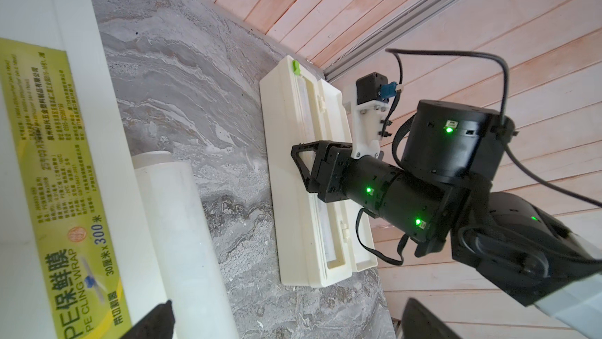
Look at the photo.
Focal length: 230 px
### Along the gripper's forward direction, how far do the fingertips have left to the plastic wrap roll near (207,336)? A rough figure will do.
Something like 0.05 m.

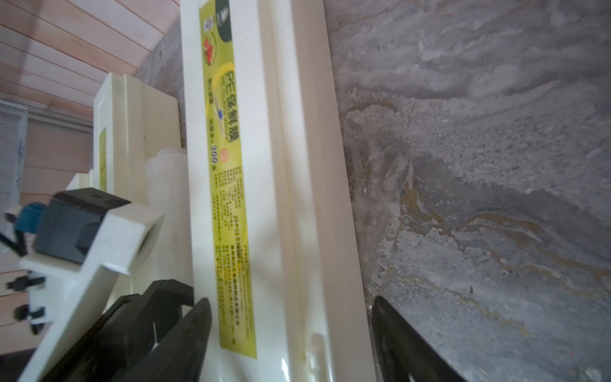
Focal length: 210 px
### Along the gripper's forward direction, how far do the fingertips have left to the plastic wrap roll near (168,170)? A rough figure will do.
Something like 0.16 m.

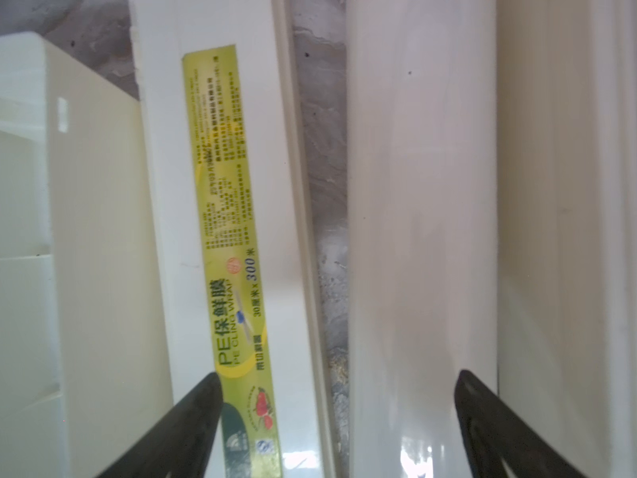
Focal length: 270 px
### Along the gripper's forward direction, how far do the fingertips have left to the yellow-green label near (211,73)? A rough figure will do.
Something like 0.09 m.

